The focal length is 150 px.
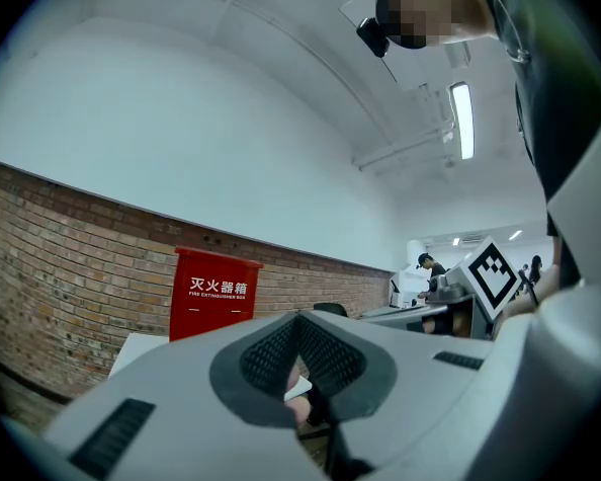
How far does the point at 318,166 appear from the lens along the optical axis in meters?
1.42

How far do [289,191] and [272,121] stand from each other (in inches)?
26.42

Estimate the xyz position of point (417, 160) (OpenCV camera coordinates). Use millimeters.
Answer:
(2019, -1357, 2067)

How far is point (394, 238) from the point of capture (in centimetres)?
276.7

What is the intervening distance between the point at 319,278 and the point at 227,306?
1.05 meters

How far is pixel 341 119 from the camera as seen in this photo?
64.10 inches

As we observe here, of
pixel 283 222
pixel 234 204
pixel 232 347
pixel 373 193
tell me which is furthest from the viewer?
pixel 373 193

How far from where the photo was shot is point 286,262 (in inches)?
48.92

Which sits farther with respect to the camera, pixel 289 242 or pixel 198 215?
pixel 289 242

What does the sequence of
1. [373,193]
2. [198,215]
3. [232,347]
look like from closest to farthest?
[232,347], [198,215], [373,193]

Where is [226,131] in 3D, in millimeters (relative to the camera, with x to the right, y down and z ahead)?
(-509, -748, 842)

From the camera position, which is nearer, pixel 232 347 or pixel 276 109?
pixel 232 347

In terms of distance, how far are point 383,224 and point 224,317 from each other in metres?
2.64

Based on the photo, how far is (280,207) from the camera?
109.9 centimetres

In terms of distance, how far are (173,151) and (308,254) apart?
50.10 inches

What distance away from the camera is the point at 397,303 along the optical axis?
2.60 metres

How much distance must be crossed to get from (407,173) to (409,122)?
114.5 centimetres

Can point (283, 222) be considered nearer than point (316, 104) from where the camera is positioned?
Yes

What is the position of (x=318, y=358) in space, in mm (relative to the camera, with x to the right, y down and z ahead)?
(11, 74, 82)

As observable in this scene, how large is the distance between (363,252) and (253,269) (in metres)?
1.59

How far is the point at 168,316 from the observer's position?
66.6cm

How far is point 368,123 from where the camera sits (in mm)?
1609

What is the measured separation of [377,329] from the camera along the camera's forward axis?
7.8 centimetres
